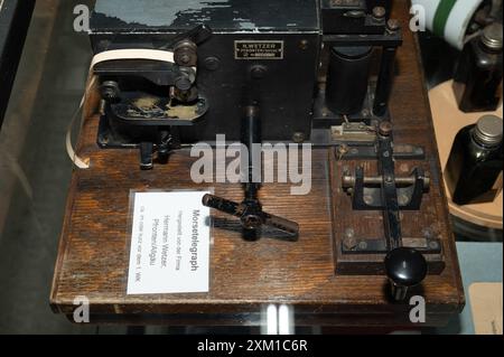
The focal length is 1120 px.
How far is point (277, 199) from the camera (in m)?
0.928
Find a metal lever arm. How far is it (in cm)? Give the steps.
Position in the image: (251, 215)
Opposite edges: (203, 198), (298, 231)
Apparent size = √((298 - 203)² + (231 - 198)²) = 101 px
Real size ≈ 7.6 cm
Depth = focal length · real size / apparent size = 1120 · 7.6 / 101 = 84.3 cm
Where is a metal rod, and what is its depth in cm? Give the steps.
Position in the image: (384, 82)
Opposite edges: (379, 115), (390, 47)
Apparent size = √((390 - 379)² + (115 - 47)²) = 69 px
Real size ≈ 5.7 cm
Depth = focal length · real size / apparent size = 1120 · 5.7 / 69 = 92.5 cm
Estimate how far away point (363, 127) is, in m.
0.941
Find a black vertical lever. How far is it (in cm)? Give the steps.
Position in the image: (398, 255)
Opposite edges: (380, 123), (404, 296)
Apparent size = √((404 - 380)² + (296 - 123)²) = 175 px
Real size ≈ 12.8 cm
Depth = focal length · real size / apparent size = 1120 · 12.8 / 175 = 81.9 cm
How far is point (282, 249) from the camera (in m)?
0.901
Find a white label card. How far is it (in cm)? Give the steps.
Position in the image: (169, 243)
Opposite edges: (165, 292), (174, 193)
Apparent size = √((174 - 165)² + (292 - 193)²) = 99 px
Real size ≈ 8.0 cm
Depth = focal length · real size / apparent size = 1120 · 8.0 / 99 = 90.5 cm
